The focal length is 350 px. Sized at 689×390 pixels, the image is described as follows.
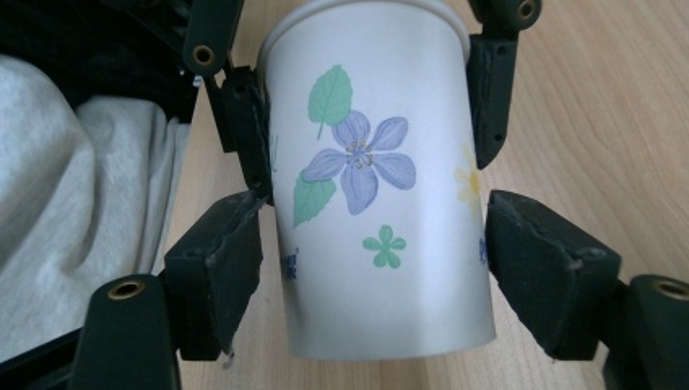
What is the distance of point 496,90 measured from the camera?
0.108 metres

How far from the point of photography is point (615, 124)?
0.205m

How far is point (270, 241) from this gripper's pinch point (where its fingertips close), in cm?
10.0

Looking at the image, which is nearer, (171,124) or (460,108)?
(460,108)

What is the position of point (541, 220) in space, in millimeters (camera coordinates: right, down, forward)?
(42, 5, 75)

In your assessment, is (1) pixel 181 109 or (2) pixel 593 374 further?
(1) pixel 181 109

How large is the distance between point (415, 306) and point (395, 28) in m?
0.058

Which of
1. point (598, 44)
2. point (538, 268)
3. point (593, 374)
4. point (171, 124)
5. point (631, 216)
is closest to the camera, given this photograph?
point (538, 268)

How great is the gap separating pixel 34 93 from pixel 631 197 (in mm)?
321

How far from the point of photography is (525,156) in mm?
201

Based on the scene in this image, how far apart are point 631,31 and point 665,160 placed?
0.107m

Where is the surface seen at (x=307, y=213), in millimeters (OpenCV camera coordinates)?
(-8, 4, 75)

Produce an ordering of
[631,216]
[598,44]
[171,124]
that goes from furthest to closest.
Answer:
[171,124]
[598,44]
[631,216]

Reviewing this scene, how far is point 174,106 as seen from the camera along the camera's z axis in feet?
0.958

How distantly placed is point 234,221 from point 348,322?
0.033 metres

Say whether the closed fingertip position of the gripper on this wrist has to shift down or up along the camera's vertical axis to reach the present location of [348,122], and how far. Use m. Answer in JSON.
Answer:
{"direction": "up", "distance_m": 0.021}

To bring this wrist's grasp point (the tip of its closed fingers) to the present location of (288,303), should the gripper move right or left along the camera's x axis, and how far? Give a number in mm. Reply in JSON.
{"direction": "left", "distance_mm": 21}

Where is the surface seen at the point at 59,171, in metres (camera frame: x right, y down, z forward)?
(-0.151, -0.012, 0.187)

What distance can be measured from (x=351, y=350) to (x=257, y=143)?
61mm

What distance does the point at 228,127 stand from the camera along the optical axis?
10.5 centimetres

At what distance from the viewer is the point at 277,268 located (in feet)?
0.617

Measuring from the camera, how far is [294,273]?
0.077 meters

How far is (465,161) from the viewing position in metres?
0.078

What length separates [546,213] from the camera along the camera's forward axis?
0.079 metres

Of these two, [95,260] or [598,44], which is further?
[598,44]

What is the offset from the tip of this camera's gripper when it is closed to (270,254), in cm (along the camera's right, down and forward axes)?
(-4.9, 2.6, 8.0)
